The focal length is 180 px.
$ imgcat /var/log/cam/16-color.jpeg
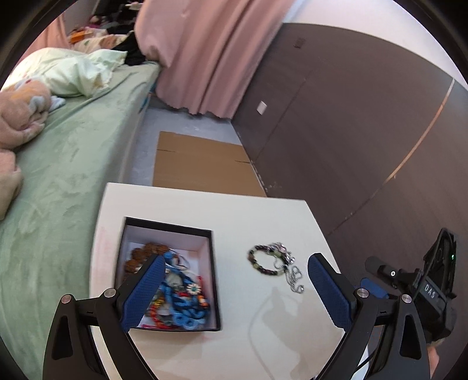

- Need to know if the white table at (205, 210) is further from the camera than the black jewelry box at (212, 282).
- Yep.
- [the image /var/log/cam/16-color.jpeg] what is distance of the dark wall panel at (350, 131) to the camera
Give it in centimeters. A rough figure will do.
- 63 cm.
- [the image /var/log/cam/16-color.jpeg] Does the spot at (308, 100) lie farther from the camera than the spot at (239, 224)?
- Yep.
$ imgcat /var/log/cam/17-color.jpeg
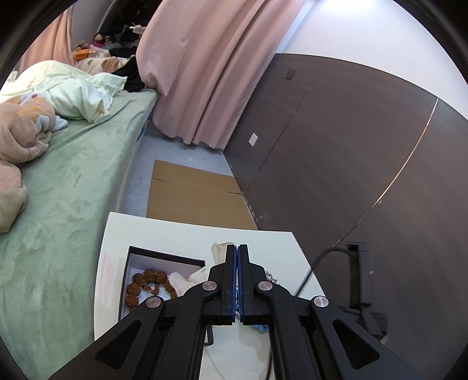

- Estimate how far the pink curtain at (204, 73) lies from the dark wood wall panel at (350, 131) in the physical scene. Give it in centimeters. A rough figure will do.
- 118 cm.
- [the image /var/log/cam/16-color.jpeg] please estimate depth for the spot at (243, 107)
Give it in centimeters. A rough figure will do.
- 149 cm.
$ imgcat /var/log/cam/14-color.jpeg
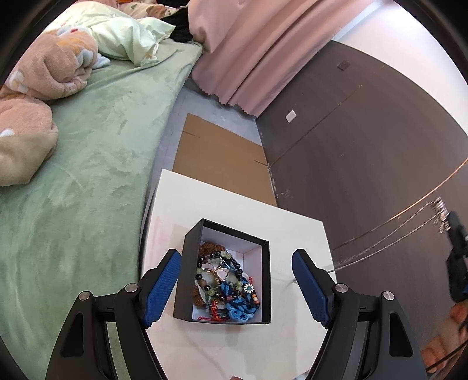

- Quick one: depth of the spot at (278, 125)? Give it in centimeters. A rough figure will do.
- 136 cm.
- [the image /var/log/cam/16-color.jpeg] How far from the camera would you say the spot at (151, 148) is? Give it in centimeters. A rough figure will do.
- 102 cm.
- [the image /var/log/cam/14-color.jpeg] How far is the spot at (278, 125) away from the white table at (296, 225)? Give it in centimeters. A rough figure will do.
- 120 cm.
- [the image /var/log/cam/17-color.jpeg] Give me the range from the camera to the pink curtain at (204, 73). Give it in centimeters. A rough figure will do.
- 117 cm.
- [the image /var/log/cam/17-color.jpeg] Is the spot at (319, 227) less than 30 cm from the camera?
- Nope.
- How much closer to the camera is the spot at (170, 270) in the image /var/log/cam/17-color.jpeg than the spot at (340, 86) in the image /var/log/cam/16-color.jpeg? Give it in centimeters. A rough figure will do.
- 40 cm.
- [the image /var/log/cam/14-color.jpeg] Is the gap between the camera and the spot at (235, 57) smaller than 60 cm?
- Nope.
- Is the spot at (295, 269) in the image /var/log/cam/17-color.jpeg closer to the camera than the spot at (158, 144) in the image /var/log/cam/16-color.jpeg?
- Yep.
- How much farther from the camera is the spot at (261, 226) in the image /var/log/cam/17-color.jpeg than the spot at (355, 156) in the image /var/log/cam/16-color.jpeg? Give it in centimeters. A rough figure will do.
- 53 cm.
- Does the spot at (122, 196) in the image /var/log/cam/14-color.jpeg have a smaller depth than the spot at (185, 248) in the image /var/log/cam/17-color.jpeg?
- Yep.
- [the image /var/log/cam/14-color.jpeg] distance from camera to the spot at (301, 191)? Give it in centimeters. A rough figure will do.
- 103 cm.
